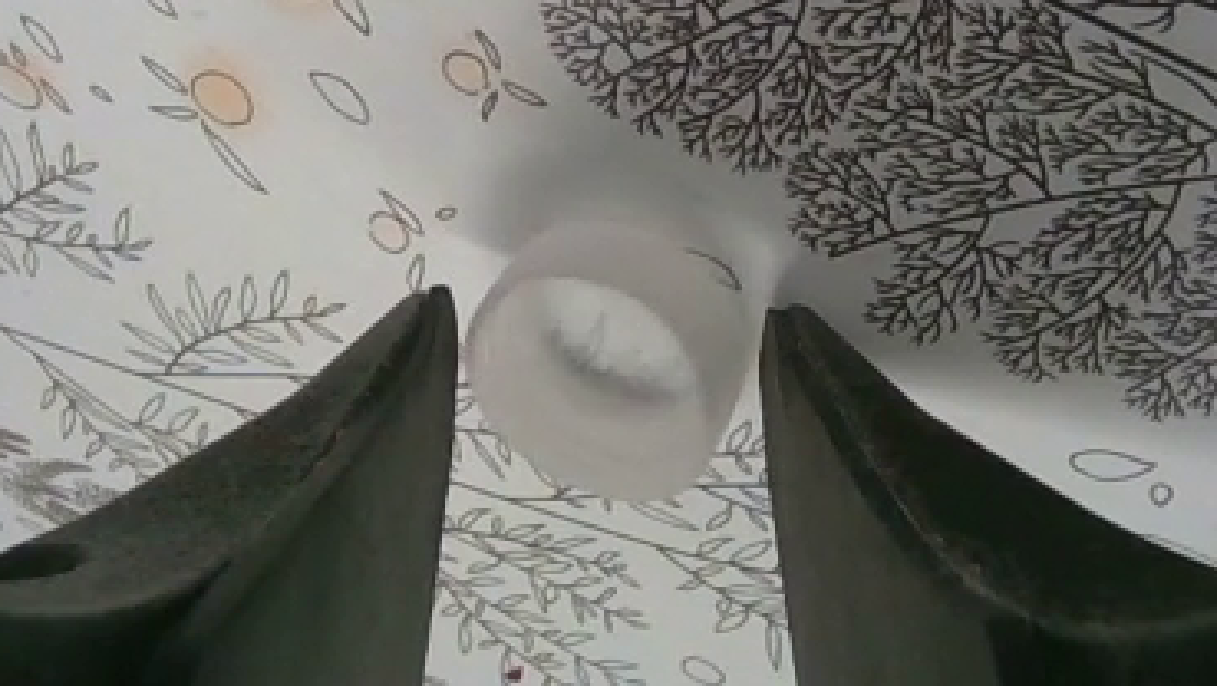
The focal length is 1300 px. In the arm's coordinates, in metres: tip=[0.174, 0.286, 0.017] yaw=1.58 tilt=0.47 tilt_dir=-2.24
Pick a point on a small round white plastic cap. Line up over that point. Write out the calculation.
Small round white plastic cap: pixel (611, 338)
Where the gripper would land: (608, 326)
Offset right in the picture ≈ 0.002 m
Offset up in the picture ≈ 0.002 m
Picture right, in the arm's axes = (cos(yaw), sin(yaw)) = (cos(1.58), sin(1.58)) = (-0.009, 1.000)
Picture up, in the arm's axes = (-sin(yaw), cos(yaw)) = (-1.000, -0.009)
Move = offset right × picture right + offset up × picture up = 0.002 × (-0.009, 1.000) + 0.002 × (-1.000, -0.009) = (-0.002, 0.002) m
New position = tip + move = (0.174, 0.286) + (-0.002, 0.002) = (0.172, 0.288) m
Distance to move = √((-0.002)² + 0.002²) = 0.003 m
Lined up already (within 0.02 m)? 0.003 < 0.02, so yes
